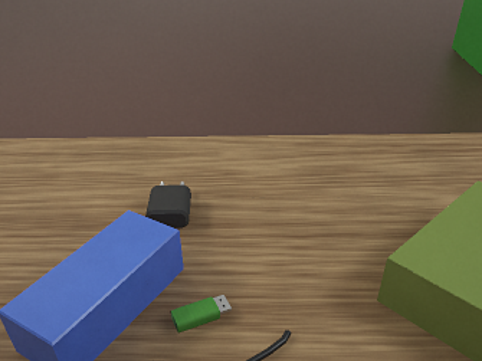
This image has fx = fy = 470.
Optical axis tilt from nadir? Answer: 57 degrees
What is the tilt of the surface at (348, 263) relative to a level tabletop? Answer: 0 degrees
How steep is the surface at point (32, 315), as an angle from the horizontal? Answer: 0 degrees
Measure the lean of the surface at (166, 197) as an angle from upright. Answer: 90 degrees
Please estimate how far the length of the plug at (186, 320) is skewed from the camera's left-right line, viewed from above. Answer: 25 degrees
